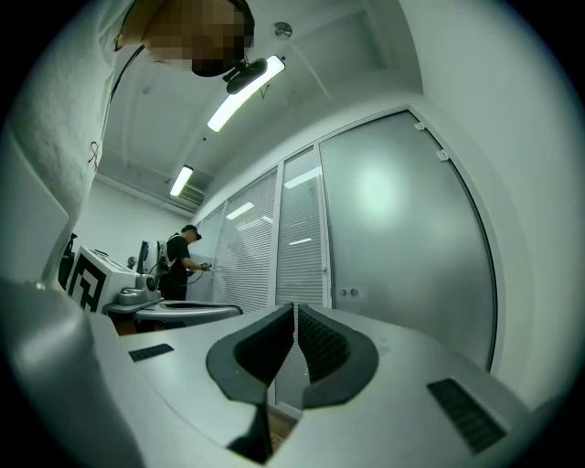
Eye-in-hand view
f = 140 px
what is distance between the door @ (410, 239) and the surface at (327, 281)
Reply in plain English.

The distance from the door @ (410, 239) to the surface at (327, 281) is 490 mm.

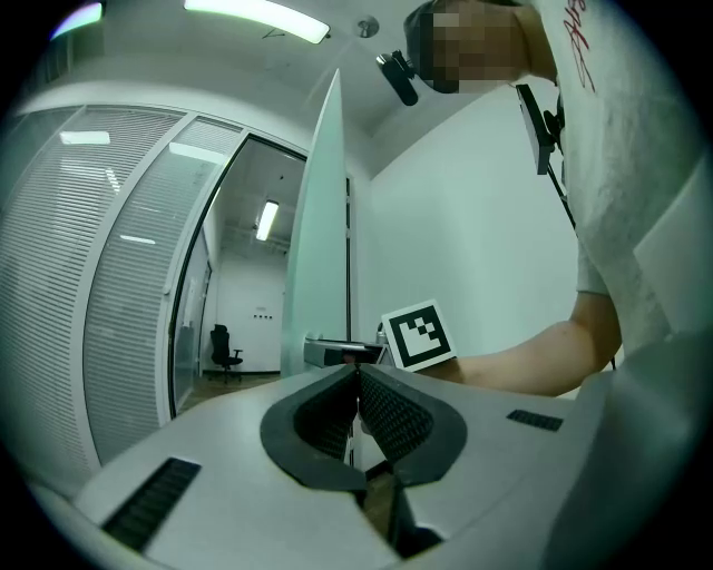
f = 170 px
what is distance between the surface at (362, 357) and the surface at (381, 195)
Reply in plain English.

The distance from the surface at (362, 357) to the surface at (381, 195) is 1415 mm.

